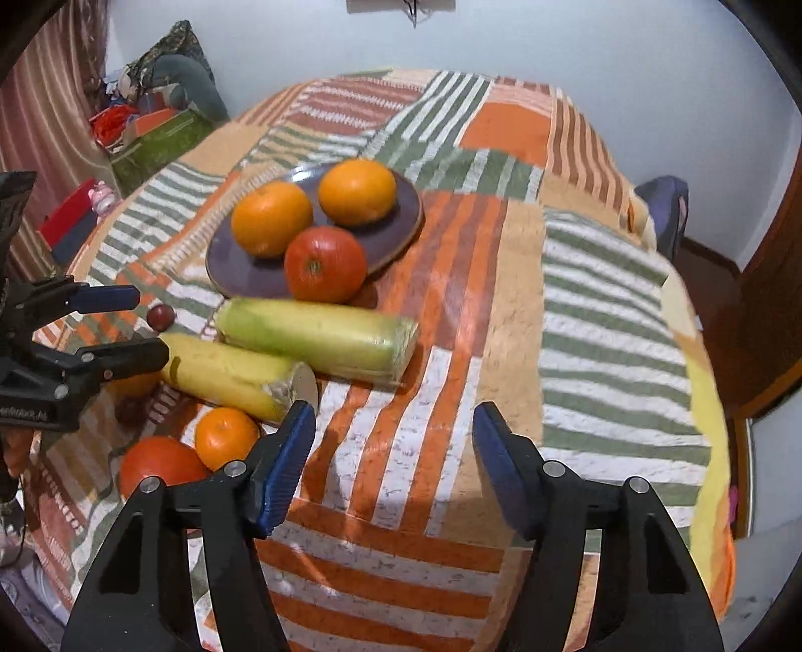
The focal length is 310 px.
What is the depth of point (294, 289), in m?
0.16
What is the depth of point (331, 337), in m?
0.14
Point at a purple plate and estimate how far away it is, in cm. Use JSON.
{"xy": [238, 275], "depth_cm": 22.1}
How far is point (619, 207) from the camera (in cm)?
29.6
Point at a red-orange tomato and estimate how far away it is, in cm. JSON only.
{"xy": [324, 261], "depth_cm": 15.3}
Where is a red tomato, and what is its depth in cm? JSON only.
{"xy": [165, 458], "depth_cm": 10.1}
